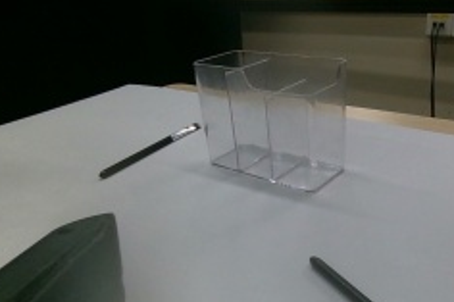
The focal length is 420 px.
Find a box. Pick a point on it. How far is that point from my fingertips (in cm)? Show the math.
Where the fingertips would meet: pixel (319, 223), depth: about 11.2 cm
Box: pixel (270, 93), depth: about 33.2 cm
Ahead = object depth - fingertip depth = 33.2 - 11.2 = 22.0 cm
Right of the fingertips: about -2.1 cm
Down from the fingertips: about -9.1 cm
Straight-line distance = sqrt(ahead^2 + right^2 + down^2) = sqrt(22.0^2 + (-2.1)^2 + (-9.1)^2) = 23.9 cm
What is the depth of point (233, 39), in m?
1.435
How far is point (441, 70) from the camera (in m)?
1.463
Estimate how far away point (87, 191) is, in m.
0.389
